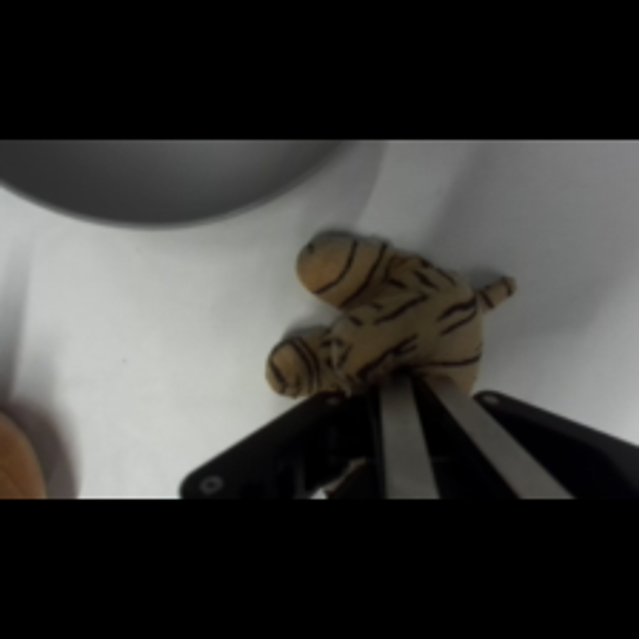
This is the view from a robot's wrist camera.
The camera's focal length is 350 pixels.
In camera coordinates, the tiger @ (383, 332) has a depth of twelve centimetres.
Looking through the camera, point (609, 326) is about seventeen centimetres away.
The tiger @ (383, 332) and point (609, 326) are thirteen centimetres apart.
Of the two, point (315, 295) and point (18, 383), the one nearest the camera is point (315, 295).
